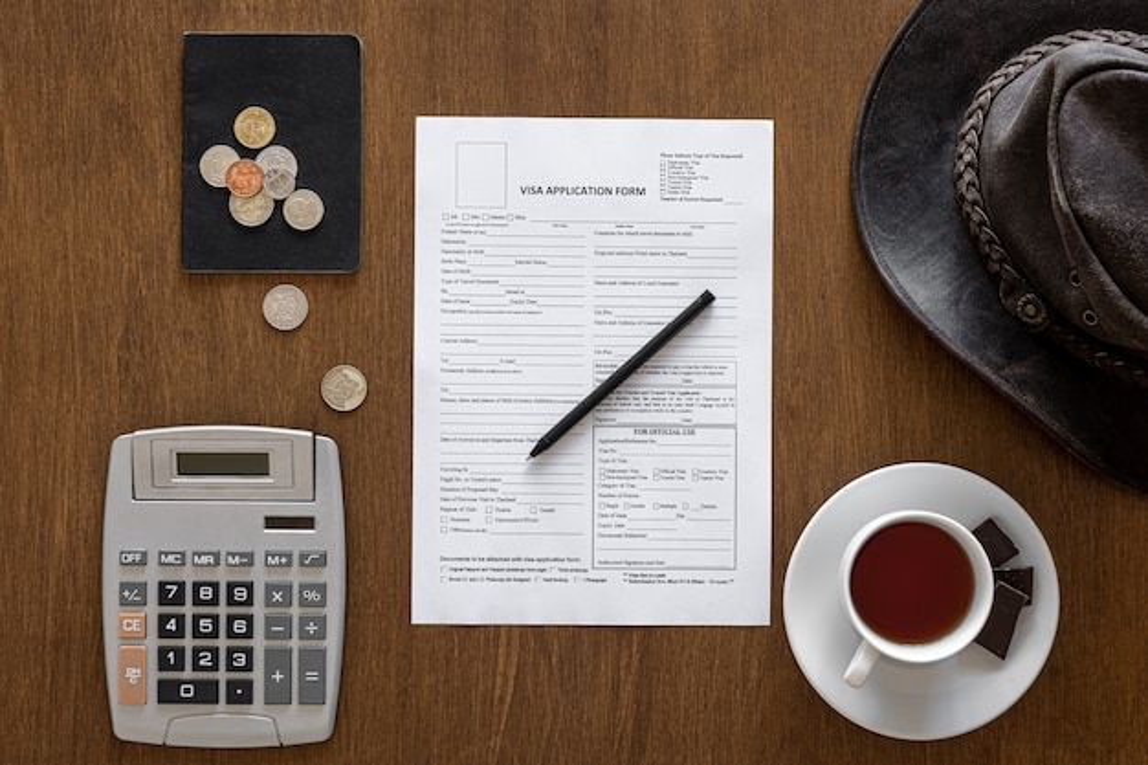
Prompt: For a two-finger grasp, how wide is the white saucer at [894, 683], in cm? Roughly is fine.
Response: About 15 centimetres.

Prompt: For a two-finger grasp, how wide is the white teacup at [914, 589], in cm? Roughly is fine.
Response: About 9 centimetres.

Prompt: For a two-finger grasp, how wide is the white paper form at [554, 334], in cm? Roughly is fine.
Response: About 21 centimetres.

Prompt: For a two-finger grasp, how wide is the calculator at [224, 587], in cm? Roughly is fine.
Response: About 14 centimetres.

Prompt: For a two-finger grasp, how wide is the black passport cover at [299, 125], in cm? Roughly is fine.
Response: About 10 centimetres.

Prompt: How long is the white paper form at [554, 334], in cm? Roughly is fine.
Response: About 29 centimetres.

